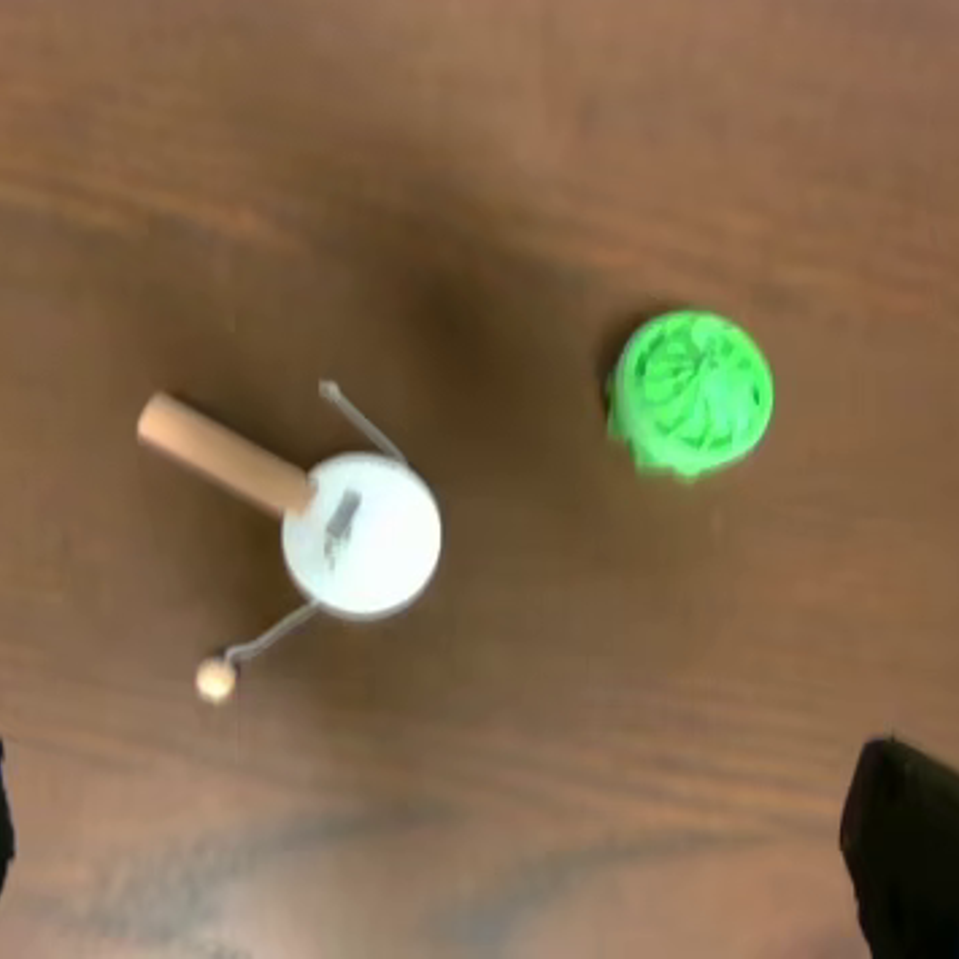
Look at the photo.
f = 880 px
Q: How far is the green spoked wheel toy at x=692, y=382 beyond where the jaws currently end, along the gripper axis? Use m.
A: 0.194 m.
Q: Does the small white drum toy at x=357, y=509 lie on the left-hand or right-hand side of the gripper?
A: Left.
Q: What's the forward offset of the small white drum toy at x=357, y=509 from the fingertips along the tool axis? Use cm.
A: 17.4 cm.
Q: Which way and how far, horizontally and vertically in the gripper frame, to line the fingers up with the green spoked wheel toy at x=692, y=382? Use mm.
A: Right by 89 mm, then down by 25 mm.
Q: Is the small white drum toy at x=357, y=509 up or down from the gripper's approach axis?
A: Down.
